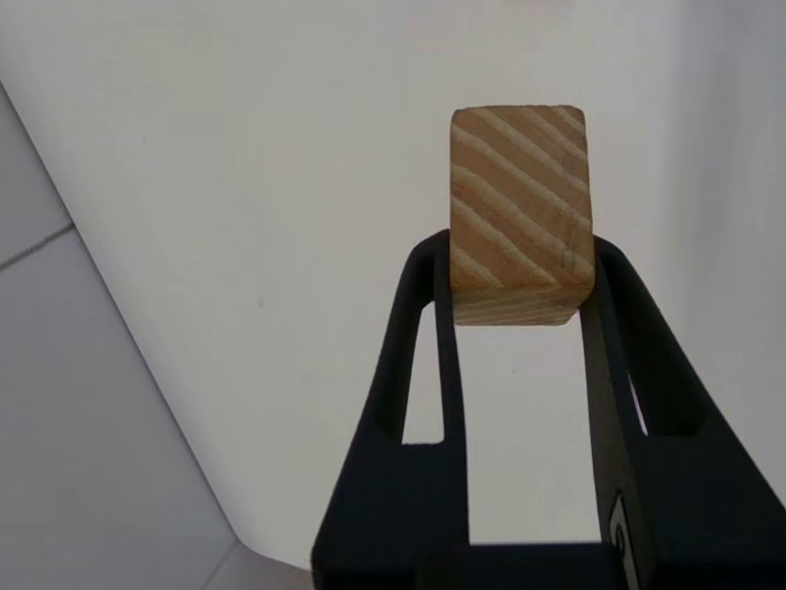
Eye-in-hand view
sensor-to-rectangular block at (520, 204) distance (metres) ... 0.11
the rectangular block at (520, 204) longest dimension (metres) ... 0.04
